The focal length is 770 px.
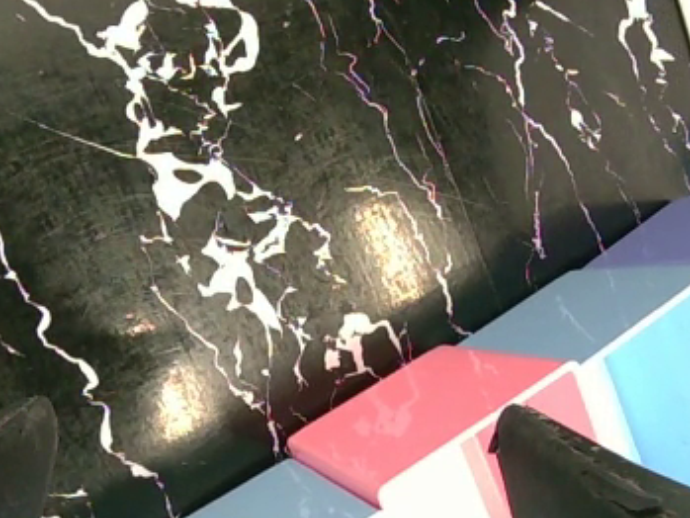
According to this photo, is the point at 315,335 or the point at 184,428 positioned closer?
the point at 184,428

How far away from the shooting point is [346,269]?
28.1 centimetres

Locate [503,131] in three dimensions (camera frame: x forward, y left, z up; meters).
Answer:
(0.316, -0.062, 0.050)

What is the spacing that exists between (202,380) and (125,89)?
9.8cm

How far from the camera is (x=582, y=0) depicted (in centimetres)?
33.6

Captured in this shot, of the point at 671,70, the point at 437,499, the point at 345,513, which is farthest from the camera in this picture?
the point at 671,70

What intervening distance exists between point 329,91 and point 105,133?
0.268 feet

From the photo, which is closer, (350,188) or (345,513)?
(345,513)

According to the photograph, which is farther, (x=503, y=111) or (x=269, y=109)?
(x=503, y=111)

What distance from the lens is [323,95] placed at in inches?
11.00

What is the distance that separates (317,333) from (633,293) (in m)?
0.109

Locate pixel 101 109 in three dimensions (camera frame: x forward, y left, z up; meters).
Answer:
(0.243, 0.077, 0.047)

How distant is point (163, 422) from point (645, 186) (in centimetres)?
23.3

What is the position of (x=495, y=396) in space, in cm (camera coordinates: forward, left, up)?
(22.7, -4.4, -4.0)

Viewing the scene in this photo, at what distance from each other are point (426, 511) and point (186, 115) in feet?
0.552

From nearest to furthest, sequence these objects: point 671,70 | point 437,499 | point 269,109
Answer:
point 269,109 < point 437,499 < point 671,70

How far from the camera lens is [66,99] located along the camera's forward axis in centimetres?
23.8

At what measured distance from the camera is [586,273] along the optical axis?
313 mm

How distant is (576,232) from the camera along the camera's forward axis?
13.07 inches

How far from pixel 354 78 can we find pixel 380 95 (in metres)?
0.012

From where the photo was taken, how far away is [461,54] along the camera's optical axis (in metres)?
0.308

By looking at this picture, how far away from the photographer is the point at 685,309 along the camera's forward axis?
28.4 cm

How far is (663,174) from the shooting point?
0.355 m
